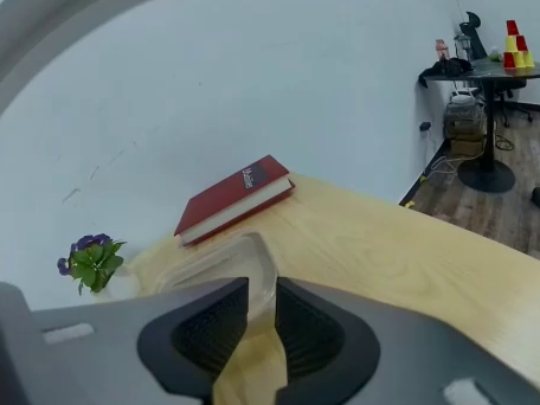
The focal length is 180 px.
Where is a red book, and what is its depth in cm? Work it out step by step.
Pixel: (258, 185)
Edges: (175, 230), (287, 170)
Span in the image = sqrt((287 - 175)**2 + (230 - 170)**2) = 127 px
Actual span ~ 24.4 cm
Distance from the camera = focal length * actual span / span in the image = 180 * 24.4 / 127 = 34.6 cm
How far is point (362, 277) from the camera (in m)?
0.150
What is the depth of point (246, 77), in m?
0.439
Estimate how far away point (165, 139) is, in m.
0.401
